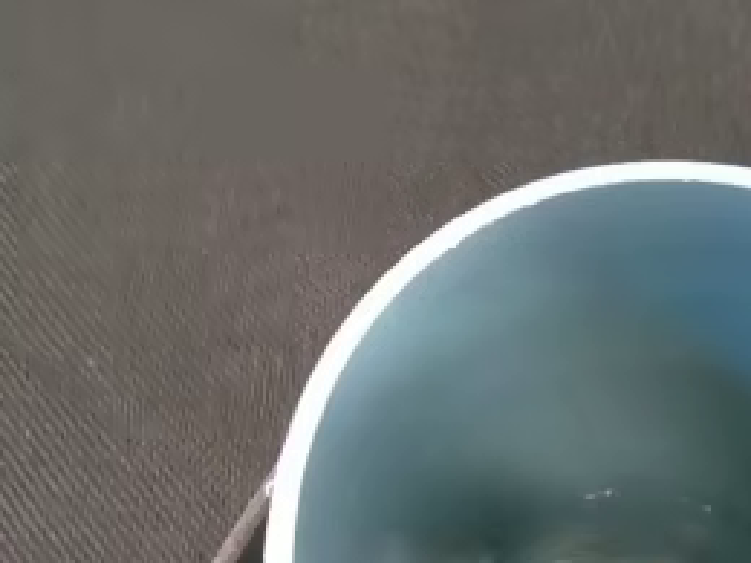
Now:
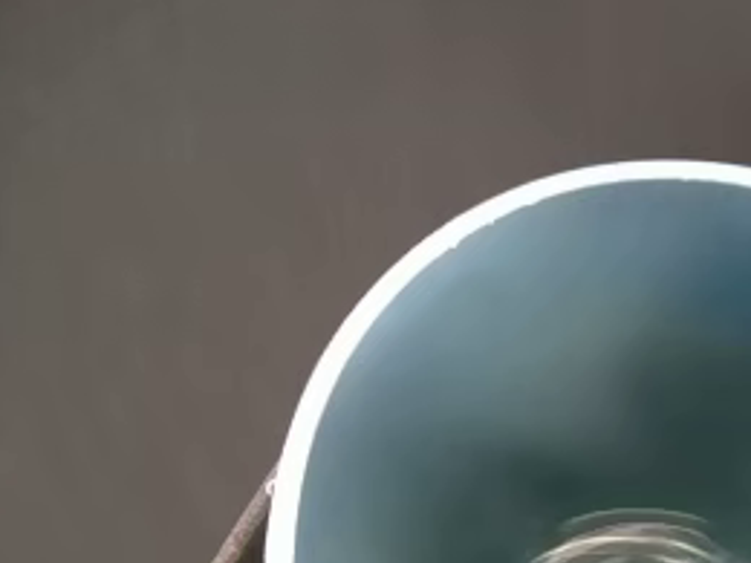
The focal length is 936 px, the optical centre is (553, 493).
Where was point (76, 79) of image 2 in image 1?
out of view
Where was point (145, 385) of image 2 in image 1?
[62, 43]
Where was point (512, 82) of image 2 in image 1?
out of view
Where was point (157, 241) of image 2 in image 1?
out of view
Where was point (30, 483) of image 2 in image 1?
out of view
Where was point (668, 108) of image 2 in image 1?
out of view
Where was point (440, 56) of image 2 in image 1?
out of view
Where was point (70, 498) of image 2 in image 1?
out of view
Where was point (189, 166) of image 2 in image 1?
out of view
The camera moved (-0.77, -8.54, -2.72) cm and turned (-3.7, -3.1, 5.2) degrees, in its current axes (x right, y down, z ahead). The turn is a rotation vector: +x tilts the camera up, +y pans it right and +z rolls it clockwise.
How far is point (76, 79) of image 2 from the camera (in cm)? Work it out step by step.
Same point in image 1: out of view, so can't triangulate
Depth by eye: about 28.8 cm
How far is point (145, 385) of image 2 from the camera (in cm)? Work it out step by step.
Same point in image 1: (62, 43)
Lens distortion: small
With the camera's turn undone = (62, 43) rotated by (3.7, 3.1, -5.2) degrees = (69, 25)
Shift in y = 25 - 385 = -360 px
Pixels from centre = 25 - 493 = -468 px
Depth = (focal length * move down - pixels from centre * move ahead) / shift = (936 * (-8.54) - (-468) * (-2.72)) / (-360) = (-7993.44 - 1272.96) / (-360) = -9266.4 / (-360) = 25.7 cm
